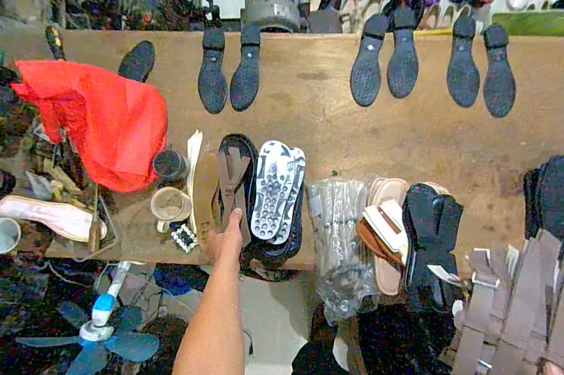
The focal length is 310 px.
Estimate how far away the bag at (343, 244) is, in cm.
71.8
